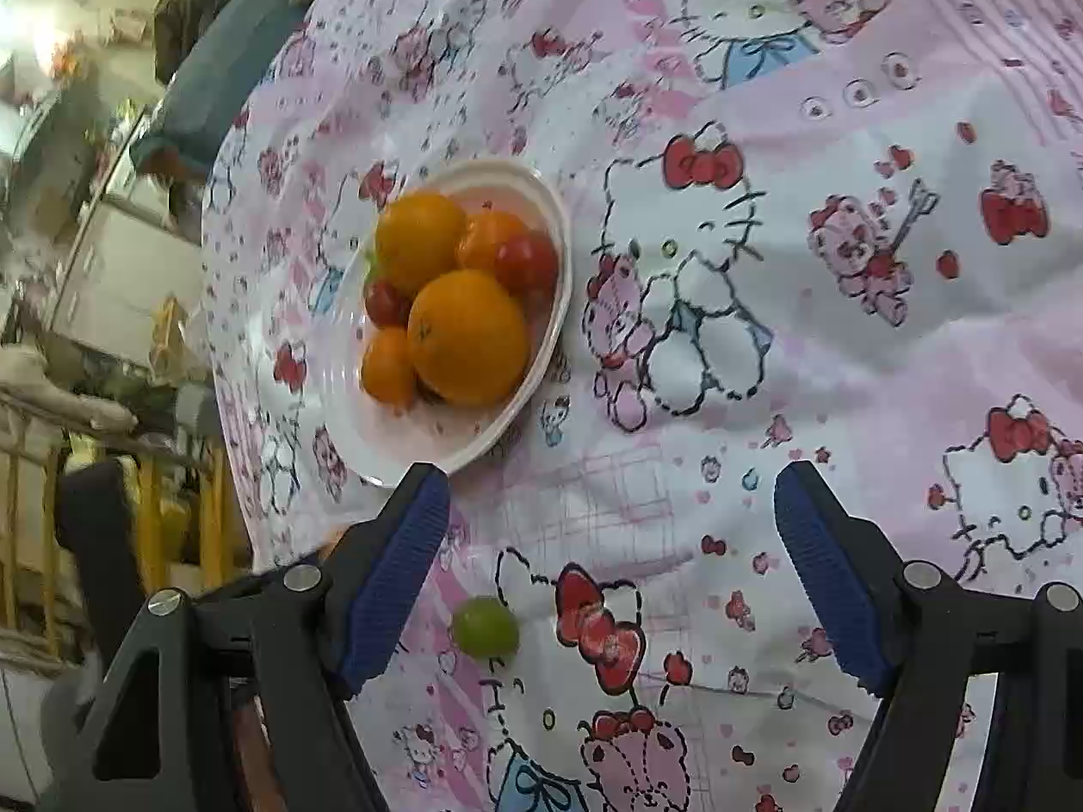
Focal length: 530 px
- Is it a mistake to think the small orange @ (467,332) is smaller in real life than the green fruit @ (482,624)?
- yes
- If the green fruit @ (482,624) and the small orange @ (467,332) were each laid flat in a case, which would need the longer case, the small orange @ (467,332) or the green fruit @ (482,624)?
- the small orange
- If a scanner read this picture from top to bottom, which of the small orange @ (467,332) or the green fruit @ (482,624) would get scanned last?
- the green fruit
